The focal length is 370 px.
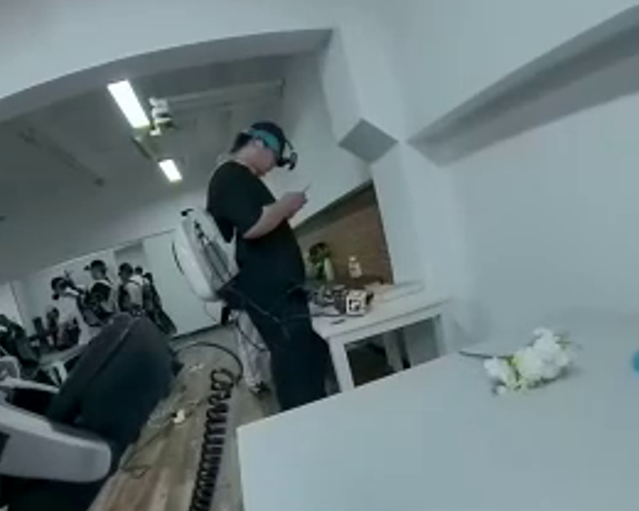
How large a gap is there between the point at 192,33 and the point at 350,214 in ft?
5.84

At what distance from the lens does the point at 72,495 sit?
0.17m

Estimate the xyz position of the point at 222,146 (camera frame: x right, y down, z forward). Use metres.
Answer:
(-1.375, -1.579, 5.358)

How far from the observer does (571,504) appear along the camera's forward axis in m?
0.29

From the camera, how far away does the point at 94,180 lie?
5.22m

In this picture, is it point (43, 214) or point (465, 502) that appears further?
point (43, 214)

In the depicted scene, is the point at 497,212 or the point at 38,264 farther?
the point at 38,264

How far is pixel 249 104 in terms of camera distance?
12.751 feet

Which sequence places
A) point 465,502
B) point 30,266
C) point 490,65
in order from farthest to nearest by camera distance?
point 30,266 → point 490,65 → point 465,502

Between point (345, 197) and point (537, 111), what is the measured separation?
5.889 feet

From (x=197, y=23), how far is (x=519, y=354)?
1.83 metres

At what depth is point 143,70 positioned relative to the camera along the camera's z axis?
1659 millimetres

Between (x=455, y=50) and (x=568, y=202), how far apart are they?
666mm

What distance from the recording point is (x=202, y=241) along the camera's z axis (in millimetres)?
1570

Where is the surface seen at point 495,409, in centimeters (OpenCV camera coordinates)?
(29.5, 24.8, 54.4)

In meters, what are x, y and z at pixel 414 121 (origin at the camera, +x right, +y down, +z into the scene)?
(0.403, -0.596, 1.616)

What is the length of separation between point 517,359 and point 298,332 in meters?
1.05

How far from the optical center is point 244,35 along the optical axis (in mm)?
1649

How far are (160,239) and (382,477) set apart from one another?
532.5 cm

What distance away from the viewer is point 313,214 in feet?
11.62

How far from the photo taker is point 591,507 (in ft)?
0.91

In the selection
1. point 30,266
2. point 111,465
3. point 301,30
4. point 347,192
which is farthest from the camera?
point 30,266

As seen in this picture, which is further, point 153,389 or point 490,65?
point 490,65
